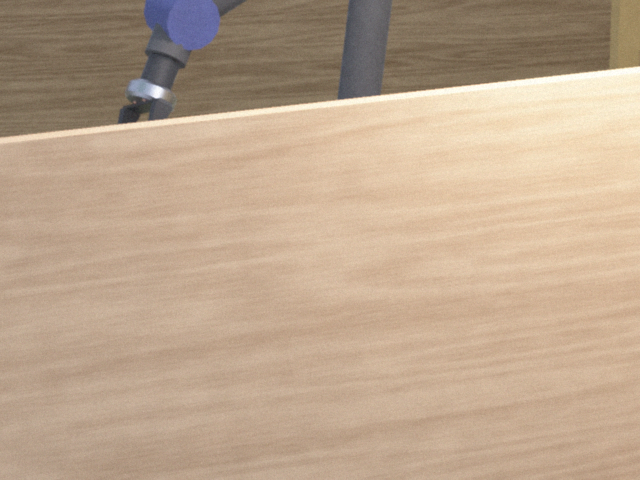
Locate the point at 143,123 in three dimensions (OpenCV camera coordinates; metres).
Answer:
(-0.185, -0.122, 2.094)

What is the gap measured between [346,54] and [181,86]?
331.1 cm

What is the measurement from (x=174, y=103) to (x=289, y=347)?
0.744 m

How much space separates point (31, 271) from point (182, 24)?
84.7 centimetres

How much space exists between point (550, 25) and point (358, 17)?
351.7cm

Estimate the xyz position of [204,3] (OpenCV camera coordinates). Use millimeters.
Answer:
(-166, -340, 2864)

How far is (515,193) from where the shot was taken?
2248 mm

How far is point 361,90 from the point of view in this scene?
2959 millimetres

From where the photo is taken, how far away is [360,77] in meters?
2.954

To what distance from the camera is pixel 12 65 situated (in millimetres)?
6119

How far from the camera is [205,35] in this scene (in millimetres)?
2879

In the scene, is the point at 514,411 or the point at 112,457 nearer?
the point at 112,457

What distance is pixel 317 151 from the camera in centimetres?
215.2

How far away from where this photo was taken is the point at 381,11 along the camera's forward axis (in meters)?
2.931

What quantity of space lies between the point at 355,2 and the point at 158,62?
308 millimetres

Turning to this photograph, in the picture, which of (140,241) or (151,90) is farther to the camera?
(151,90)

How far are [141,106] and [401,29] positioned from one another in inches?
137.37

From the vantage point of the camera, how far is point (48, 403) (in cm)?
214.4

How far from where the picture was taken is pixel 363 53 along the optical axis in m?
2.944

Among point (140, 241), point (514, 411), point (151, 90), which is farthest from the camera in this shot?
point (151, 90)

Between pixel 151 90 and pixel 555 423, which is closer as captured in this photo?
pixel 555 423

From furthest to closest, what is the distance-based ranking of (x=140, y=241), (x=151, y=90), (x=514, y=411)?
(x=151, y=90)
(x=514, y=411)
(x=140, y=241)

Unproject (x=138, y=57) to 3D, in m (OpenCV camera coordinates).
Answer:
(-0.563, -0.566, 6.176)
